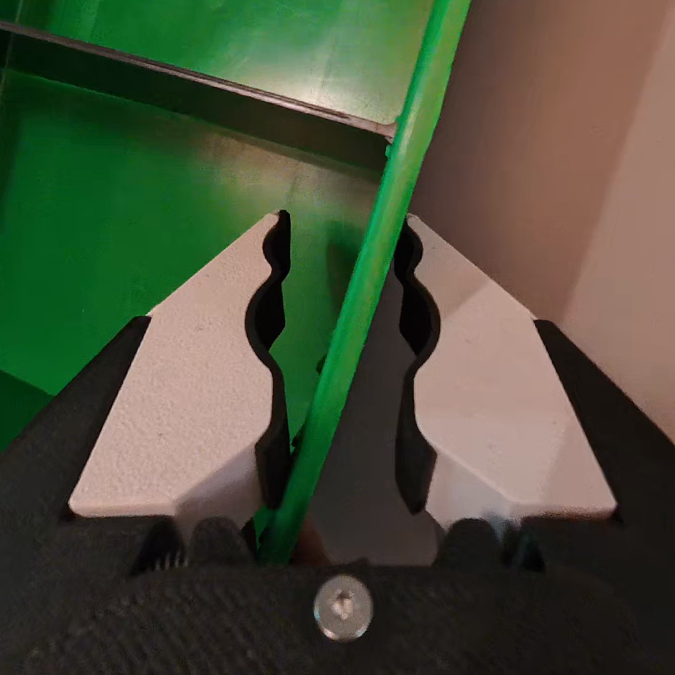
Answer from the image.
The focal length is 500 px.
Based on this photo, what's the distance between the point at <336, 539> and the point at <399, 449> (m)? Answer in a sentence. The actual distance between the point at <336, 539> and the point at <399, 449> is close to 0.131 meters.
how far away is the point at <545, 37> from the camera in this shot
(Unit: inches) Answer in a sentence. Seen from the camera, the point at <545, 37> lies at a depth of 5.9 inches.
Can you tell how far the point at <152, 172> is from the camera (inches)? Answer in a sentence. In this image, the depth of the point at <152, 172> is roughly 7.4 inches.
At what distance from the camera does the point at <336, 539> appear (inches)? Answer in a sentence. From the viewpoint of this photo, the point at <336, 539> is 7.9 inches away.
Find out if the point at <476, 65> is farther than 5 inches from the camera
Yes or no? yes
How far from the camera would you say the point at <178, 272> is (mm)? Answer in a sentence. Looking through the camera, the point at <178, 272> is about 191 millimeters away.
